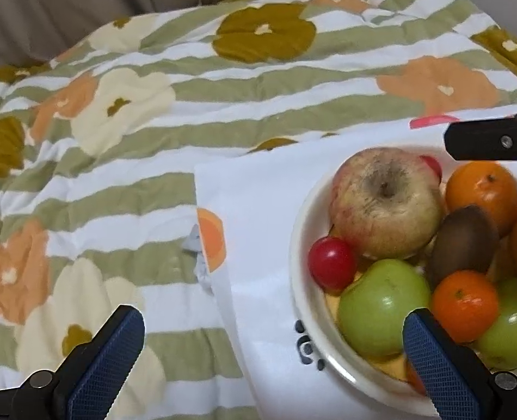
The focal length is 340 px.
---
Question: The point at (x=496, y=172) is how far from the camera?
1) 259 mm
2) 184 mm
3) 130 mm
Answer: 2

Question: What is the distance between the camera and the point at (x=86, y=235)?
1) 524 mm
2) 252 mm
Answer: 1

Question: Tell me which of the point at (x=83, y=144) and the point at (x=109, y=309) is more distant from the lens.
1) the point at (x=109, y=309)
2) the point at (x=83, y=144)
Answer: 2

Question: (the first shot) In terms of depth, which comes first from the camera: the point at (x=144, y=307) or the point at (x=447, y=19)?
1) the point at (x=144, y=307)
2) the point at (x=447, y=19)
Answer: 1

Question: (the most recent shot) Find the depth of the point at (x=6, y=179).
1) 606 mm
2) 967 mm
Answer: 1

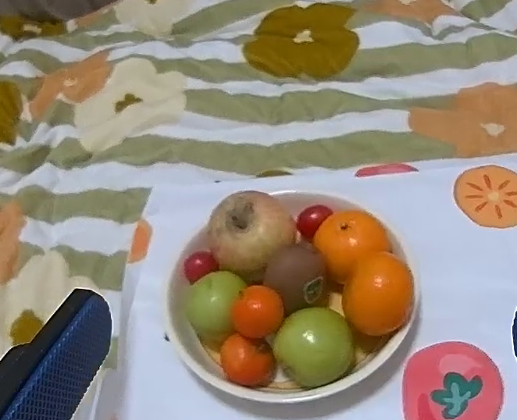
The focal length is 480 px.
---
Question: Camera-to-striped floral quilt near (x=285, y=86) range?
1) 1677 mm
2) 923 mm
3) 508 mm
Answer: 2

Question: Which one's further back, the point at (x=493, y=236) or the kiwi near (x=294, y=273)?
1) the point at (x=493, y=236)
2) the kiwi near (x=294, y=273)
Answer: 1

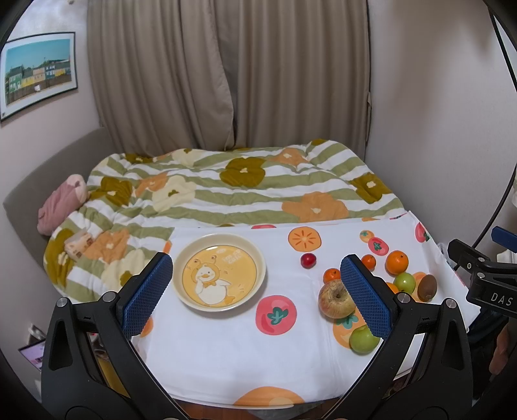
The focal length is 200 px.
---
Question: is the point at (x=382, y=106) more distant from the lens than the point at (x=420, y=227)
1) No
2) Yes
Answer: 2

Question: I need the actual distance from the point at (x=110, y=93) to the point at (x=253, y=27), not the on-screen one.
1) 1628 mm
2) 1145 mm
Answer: 2

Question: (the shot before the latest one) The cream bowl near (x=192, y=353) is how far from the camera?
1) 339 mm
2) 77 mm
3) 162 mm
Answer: 1

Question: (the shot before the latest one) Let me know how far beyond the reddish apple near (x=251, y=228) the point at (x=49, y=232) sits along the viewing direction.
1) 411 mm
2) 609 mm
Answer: 1

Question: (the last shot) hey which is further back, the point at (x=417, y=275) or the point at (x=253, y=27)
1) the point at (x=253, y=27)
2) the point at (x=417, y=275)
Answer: 1

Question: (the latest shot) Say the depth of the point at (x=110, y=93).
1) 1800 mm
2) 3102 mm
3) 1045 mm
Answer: 3

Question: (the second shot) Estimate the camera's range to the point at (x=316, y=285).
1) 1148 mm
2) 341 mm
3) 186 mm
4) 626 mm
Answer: 2

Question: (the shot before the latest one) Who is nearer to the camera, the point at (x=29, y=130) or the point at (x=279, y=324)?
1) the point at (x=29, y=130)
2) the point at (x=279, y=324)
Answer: 2

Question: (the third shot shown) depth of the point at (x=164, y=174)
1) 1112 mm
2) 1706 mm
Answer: 1

